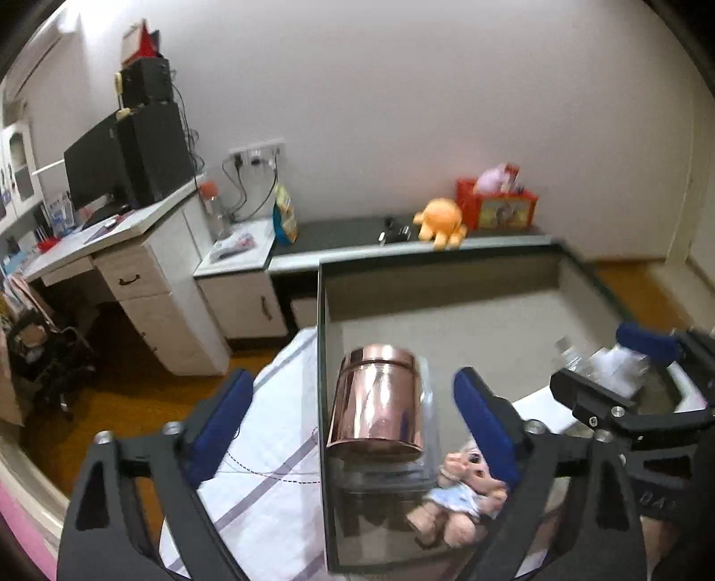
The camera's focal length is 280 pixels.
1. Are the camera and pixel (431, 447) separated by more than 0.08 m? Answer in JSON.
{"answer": true}
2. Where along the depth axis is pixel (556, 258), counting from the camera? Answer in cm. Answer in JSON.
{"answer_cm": 24.7}
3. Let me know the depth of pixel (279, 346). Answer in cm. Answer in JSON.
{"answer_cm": 115.2}
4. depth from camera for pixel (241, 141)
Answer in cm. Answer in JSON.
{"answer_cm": 94.2}
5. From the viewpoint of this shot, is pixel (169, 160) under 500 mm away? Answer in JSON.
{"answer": false}
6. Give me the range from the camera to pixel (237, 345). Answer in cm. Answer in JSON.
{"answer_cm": 114.7}
